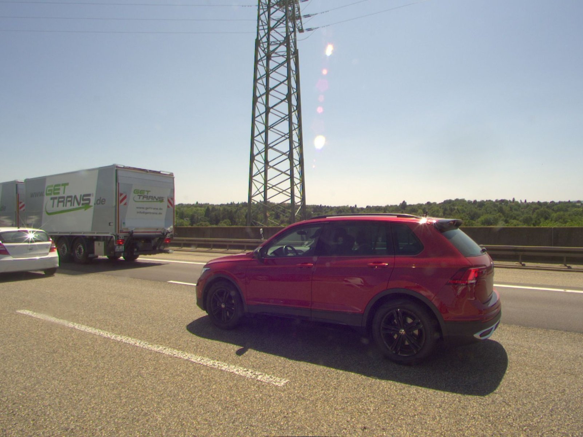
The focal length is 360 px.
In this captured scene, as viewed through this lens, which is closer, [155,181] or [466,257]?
[466,257]

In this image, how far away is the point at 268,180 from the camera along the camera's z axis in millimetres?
53754

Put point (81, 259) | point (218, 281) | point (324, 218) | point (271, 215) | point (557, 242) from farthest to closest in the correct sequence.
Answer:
point (271, 215), point (81, 259), point (557, 242), point (218, 281), point (324, 218)

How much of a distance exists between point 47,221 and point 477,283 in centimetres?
1772

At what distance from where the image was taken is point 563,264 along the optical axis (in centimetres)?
1227

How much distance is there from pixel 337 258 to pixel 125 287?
6.66 metres

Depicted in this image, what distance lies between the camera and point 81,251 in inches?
585

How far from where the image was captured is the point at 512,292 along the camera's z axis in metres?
8.04

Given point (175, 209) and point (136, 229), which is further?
point (175, 209)

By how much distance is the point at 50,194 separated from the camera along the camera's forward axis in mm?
15861

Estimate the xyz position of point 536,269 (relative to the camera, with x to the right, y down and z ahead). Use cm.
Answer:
(834, 168, 1188)

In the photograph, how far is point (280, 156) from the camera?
5308cm

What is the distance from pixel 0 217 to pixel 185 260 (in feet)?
35.7

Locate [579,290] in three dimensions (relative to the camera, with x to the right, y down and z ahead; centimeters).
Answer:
(685, 165, 824)

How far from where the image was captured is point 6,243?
10.3m

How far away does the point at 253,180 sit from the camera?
48457 millimetres

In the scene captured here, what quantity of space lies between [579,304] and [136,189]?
539 inches

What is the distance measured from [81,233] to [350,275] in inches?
544

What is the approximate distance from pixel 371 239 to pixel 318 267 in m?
0.74

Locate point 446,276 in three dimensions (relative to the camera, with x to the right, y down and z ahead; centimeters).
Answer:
(162, 58, 367)

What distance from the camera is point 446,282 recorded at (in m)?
3.66

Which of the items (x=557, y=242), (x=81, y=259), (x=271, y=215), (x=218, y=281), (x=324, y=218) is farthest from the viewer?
(x=271, y=215)
